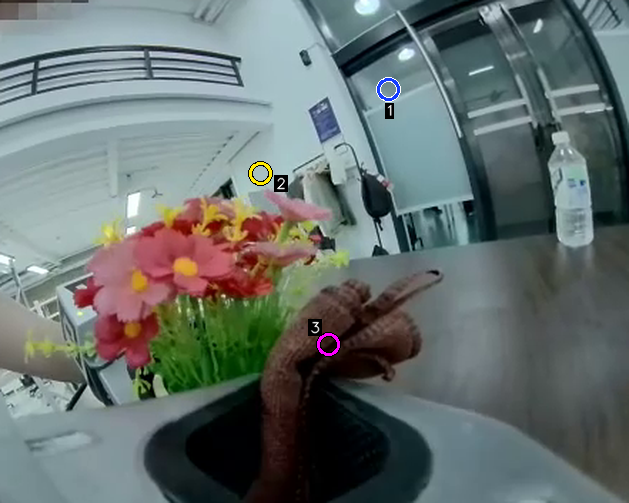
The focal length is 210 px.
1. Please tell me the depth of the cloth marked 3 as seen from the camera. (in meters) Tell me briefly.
Approximately 0.08 m.
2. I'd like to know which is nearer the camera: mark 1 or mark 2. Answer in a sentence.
Mark 1 is nearer.
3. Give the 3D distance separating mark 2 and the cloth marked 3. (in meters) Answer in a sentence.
It's about 3.36 m.
